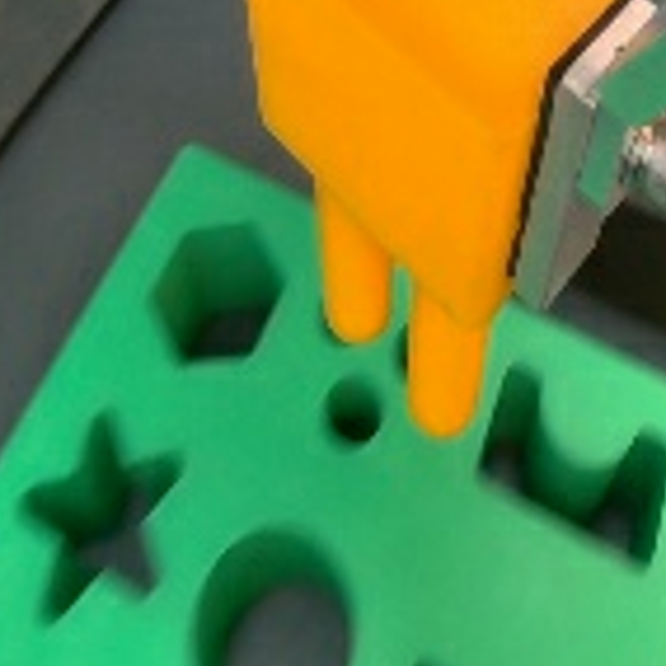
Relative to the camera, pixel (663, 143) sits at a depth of 0.102 m.
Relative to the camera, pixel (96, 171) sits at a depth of 0.384 m.
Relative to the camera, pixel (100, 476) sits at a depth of 0.286 m.
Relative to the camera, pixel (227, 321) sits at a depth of 0.341 m.
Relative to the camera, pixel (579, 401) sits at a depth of 0.264 m.
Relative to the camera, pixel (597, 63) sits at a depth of 0.104 m.
